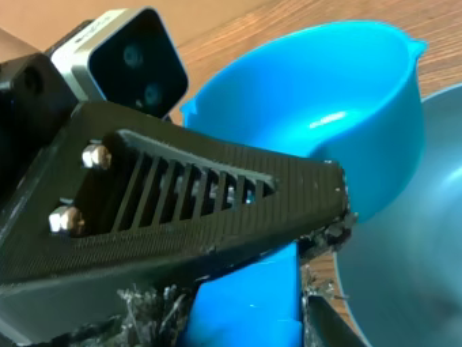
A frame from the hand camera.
The end effector reaches the blue scoop seen at x=315, y=98 with its fingertips after moving 1.2 inches to the right, 0.5 inches up and 4.3 inches forward.
